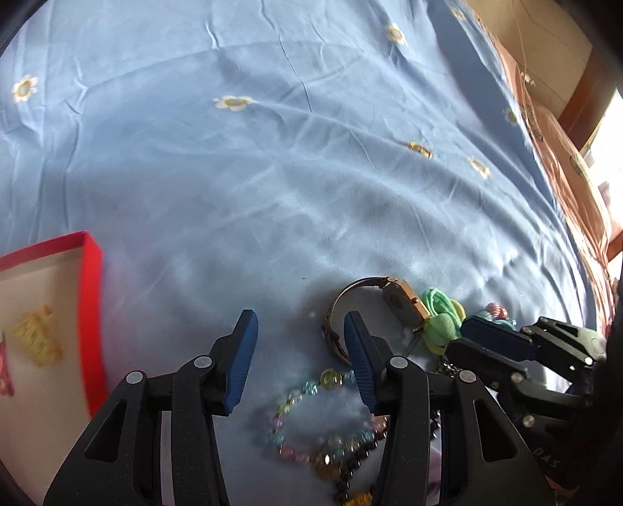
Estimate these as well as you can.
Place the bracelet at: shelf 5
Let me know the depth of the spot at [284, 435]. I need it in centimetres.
Somewhere near 10.1 cm.
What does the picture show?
Black gripper fingers with blue tips reach over a blue flowered cloth holding a watch, beaded bracelets and other small items, with a red-edged box at the left.
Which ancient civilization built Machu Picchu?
Machu Picchu was built by the Inca civilization.
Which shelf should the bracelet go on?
Shelf 5
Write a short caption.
A robotic gripper hovers near a watch and beaded jewelry on blue fabric.
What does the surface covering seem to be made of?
It seems to be made of smooth, slightly wrinkled fabric.
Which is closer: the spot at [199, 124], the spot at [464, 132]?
Pretty sure it's the spot at [199, 124].
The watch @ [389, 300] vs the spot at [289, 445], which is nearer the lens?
The spot at [289, 445] is in front.
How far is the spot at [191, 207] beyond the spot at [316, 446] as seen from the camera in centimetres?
About 5.5 cm.
